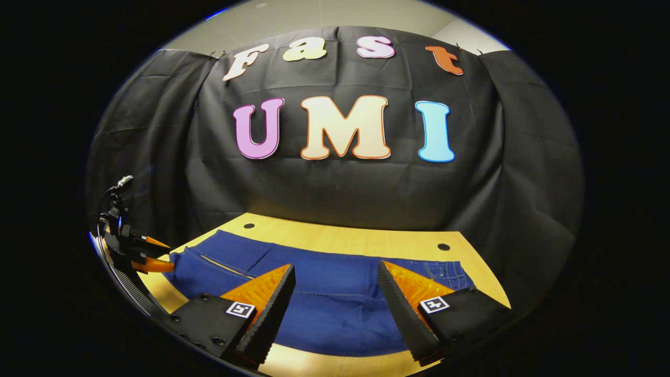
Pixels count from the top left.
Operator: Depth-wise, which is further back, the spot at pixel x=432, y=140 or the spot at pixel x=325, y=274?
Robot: The spot at pixel x=432, y=140
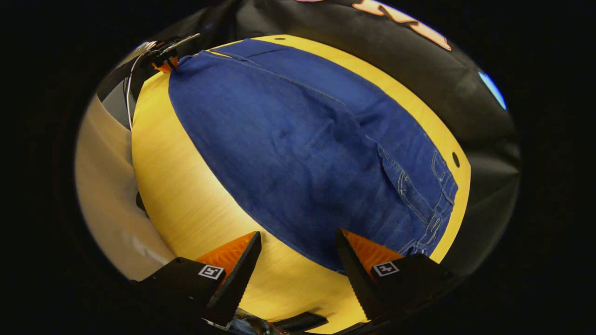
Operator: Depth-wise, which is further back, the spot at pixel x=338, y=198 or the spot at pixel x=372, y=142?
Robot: The spot at pixel x=372, y=142
